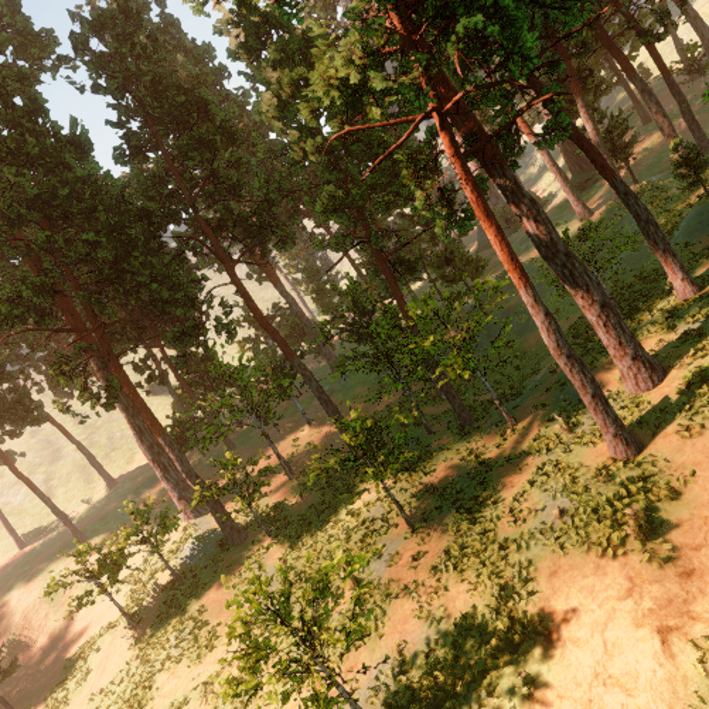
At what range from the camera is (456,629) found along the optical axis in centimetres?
1269

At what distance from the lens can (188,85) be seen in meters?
40.0

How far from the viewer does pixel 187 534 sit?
1182 inches

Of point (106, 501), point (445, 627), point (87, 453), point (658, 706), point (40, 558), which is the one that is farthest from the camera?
point (87, 453)

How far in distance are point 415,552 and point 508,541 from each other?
387 cm

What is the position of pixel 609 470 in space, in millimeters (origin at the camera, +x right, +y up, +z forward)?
(7671, -3457, 13857)

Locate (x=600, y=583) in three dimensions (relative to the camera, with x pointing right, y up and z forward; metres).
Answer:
(5.92, -5.48, 11.18)

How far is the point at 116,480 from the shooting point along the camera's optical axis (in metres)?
55.7

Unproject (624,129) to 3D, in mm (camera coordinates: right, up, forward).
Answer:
(19957, 16687, 32932)

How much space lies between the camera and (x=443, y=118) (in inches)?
491

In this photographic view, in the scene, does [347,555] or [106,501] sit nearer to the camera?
[347,555]

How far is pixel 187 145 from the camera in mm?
23320

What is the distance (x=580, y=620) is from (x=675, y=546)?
2848 mm

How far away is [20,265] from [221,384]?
813 inches

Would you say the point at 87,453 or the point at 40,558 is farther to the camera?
the point at 87,453

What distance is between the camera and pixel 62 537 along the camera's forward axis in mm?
44168

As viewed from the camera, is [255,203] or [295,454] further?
[295,454]

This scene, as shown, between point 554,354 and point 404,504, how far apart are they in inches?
403

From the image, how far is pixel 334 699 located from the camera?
365 inches

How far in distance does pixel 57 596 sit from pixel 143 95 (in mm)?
36522

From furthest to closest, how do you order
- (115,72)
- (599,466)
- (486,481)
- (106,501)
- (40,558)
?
(106,501) → (40,558) → (115,72) → (486,481) → (599,466)

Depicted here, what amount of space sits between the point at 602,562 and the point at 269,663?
11.7 m

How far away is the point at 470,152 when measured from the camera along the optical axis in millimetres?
12957
